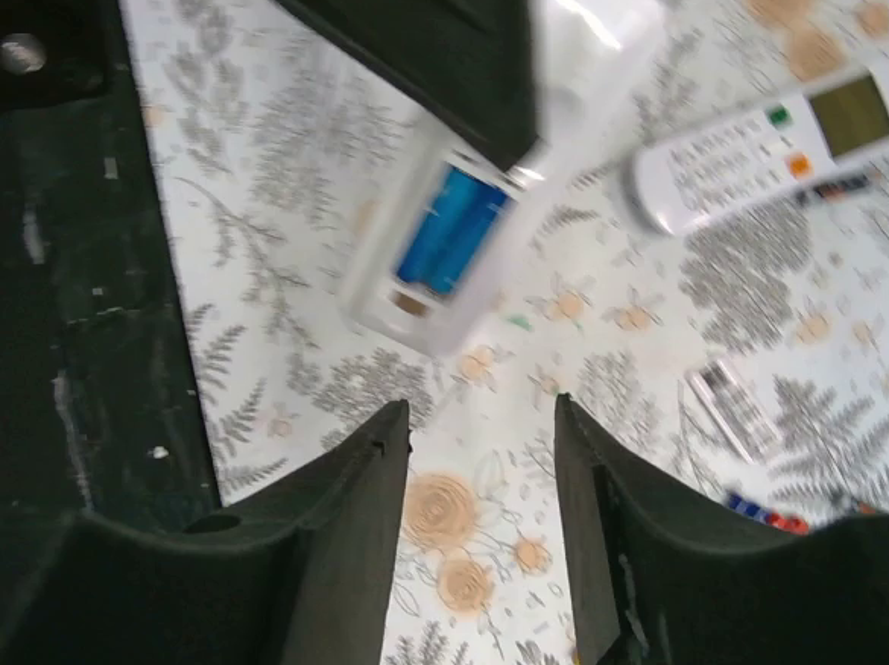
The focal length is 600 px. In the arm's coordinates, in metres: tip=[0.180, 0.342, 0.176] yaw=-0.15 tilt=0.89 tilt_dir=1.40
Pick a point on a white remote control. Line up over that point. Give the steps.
White remote control: pixel (825, 129)
Spot straight below the gripper: (477, 381)
Gap right in the picture ≈ 0.169 m
Gap up in the picture ≈ 0.124 m
Picture right, in the arm's axes = (cos(yaw), sin(yaw)) = (cos(-0.15), sin(-0.15)) = (0.989, -0.149)
Picture up, in the arm's axes = (-sin(yaw), cos(yaw)) = (0.149, 0.989)
Move = gap right × picture right + gap up × picture up = 0.169 × (0.989, -0.149) + 0.124 × (0.149, 0.989) = (0.186, 0.097) m
Goal = tip + move = (0.180, 0.342) + (0.186, 0.097) = (0.366, 0.439) m
Length of the move = √(0.186² + 0.097²) = 0.210 m
Already lined up (within 0.02 m)? 0.210 ≥ 0.02, so no
